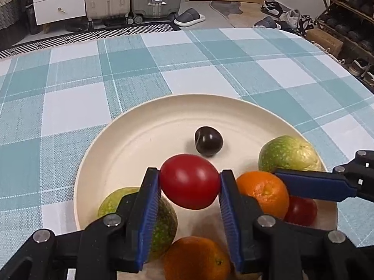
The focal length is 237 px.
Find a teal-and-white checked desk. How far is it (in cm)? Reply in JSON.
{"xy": [14, 119], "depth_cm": 25.2}
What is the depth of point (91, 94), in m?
0.303
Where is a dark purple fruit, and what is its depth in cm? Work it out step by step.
Location: (208, 141)
Edge pixels: (196, 130), (218, 151)
Span in pixels = √((218 − 196)² + (151 − 130)²) = 30 px
True span ≈ 3.1 cm
Distance from the camera = focal length × true span ÷ span in pixels = 237 × 3.1 ÷ 30 = 24.5 cm
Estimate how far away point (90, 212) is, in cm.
16.4
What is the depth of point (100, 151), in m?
0.206
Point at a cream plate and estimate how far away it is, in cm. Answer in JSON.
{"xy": [127, 138], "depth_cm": 23.5}
